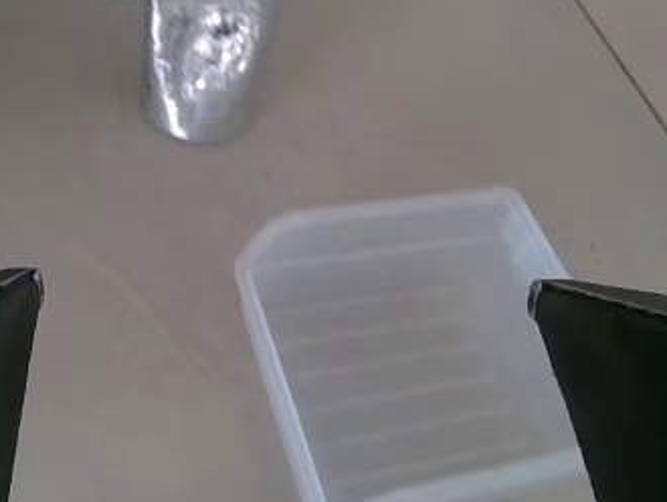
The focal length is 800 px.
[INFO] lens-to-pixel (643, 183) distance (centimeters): 39.8
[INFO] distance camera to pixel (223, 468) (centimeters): 25.9
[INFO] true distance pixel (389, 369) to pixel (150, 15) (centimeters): 16.1
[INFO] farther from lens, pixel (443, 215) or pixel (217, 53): pixel (443, 215)
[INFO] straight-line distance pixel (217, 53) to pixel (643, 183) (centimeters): 21.8
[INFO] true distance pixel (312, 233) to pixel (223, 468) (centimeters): 10.6
